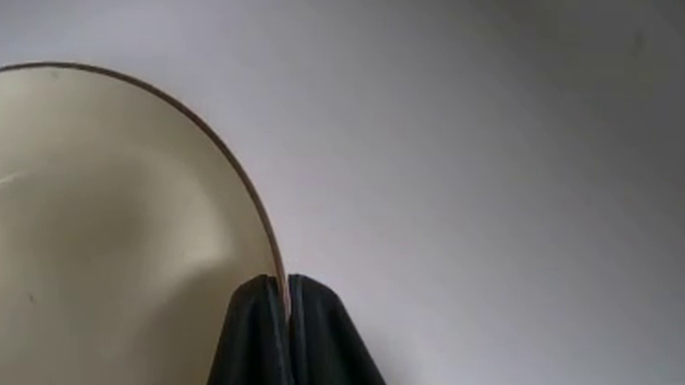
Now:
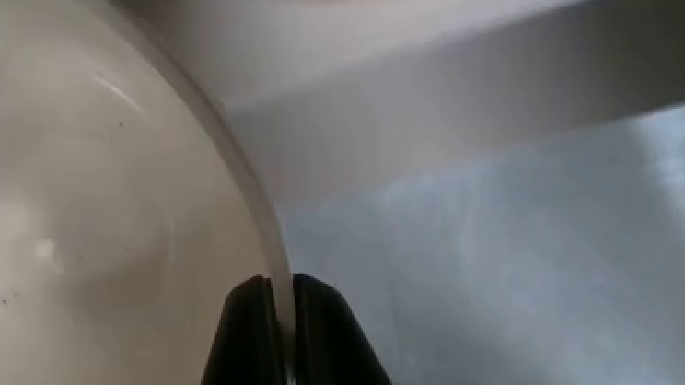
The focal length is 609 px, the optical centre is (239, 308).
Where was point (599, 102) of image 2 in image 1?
out of view
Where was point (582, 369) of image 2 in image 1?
out of view
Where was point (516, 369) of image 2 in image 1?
out of view
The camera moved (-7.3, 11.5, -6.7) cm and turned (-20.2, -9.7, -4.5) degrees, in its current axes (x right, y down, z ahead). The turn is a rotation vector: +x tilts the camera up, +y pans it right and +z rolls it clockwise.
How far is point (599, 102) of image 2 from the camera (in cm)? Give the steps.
In image 1: out of view, so can't triangulate
Depth ≈ 47.9 cm
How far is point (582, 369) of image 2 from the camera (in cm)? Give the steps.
In image 1: out of view, so can't triangulate
Depth ≈ 61.9 cm
